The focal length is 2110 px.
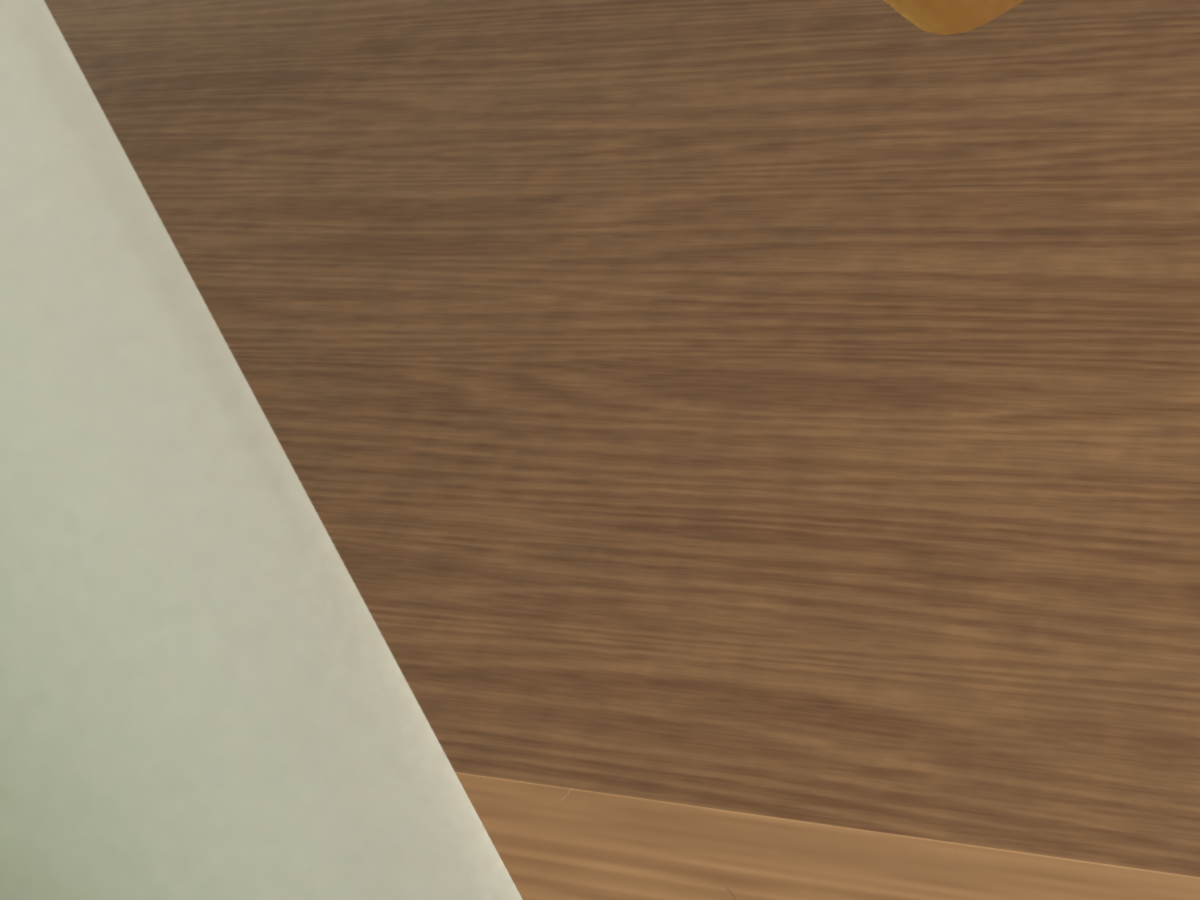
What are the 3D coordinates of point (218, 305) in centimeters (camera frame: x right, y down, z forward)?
(-46.5, -17.6, 257.7)

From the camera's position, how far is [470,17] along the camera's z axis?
2923mm

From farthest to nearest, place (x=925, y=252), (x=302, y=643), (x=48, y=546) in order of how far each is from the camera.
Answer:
(x=925, y=252), (x=302, y=643), (x=48, y=546)

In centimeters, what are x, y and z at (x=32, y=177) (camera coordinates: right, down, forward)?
(-4.9, -2.4, 18.3)

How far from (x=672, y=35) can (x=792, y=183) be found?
0.416m

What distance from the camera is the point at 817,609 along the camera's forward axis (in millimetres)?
1899

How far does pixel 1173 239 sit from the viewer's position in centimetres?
212.3

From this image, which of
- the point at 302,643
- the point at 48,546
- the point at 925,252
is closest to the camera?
the point at 48,546

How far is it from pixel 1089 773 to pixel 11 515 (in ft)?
5.166

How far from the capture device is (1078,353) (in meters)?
2.042

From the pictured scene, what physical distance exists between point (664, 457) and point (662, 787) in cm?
42.1

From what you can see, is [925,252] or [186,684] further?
[925,252]

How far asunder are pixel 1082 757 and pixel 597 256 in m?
0.939

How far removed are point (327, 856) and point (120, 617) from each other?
0.142 feet

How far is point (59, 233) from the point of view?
187mm

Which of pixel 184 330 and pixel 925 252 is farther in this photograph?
pixel 925 252

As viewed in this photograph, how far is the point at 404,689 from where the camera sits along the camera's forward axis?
252mm

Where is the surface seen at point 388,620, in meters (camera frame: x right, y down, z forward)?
(-0.206, 0.166, 2.064)

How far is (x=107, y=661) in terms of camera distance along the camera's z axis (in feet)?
0.655

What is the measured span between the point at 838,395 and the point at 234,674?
1914 millimetres

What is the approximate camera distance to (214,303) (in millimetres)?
2584

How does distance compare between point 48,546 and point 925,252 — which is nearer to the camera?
point 48,546

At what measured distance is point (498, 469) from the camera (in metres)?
2.182
